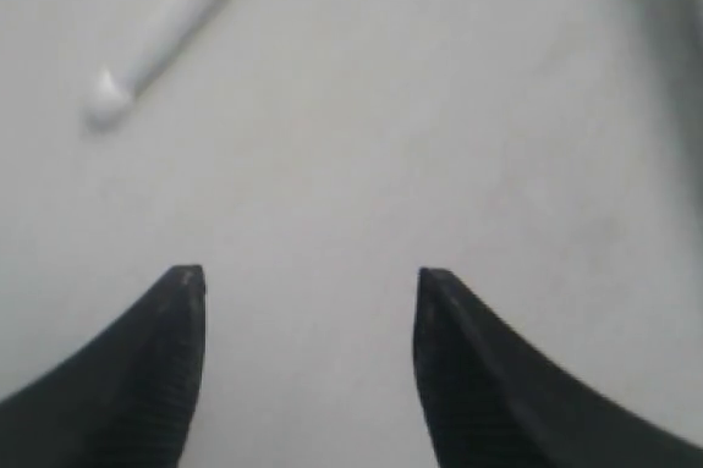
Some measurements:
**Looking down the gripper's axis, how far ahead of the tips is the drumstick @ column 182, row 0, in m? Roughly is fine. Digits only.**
0.11

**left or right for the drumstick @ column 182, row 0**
left

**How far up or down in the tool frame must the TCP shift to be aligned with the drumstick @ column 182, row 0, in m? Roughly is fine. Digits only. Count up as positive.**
0.05

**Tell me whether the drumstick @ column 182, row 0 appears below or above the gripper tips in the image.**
above

